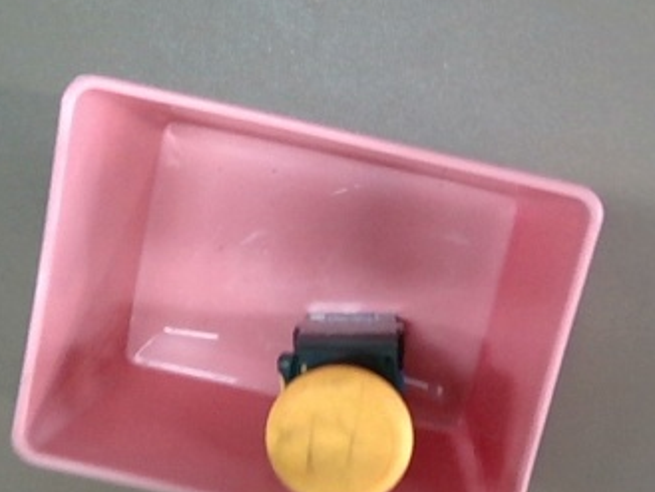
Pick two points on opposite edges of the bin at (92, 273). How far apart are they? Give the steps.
Actual size ≈ 14.2 cm
Edge pixels: (40, 264), (557, 379)
Size in pixels = √((557 - 40)² + (379 - 264)²) = 530 px
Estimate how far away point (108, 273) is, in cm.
24.5
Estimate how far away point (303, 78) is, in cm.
26.4
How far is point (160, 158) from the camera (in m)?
0.27
